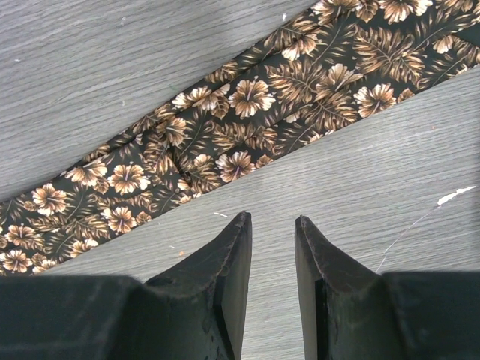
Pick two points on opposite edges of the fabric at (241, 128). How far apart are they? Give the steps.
True span ≈ 6.4 cm
Opposite edges: (214, 71), (259, 167)
Apparent span = √((259 − 214)² + (167 − 71)²) = 106 px
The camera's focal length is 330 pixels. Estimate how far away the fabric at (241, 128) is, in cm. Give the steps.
Depth = focal length × true span ÷ apparent span = 330 × 6.4 ÷ 106 = 19.9 cm
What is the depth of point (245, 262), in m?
0.125
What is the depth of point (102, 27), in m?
0.188
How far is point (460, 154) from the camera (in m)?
0.216
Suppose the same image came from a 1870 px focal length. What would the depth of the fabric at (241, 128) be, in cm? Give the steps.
Depth = focal length × true span ÷ apparent span = 1870 × 6.4 ÷ 106 = 112.9 cm
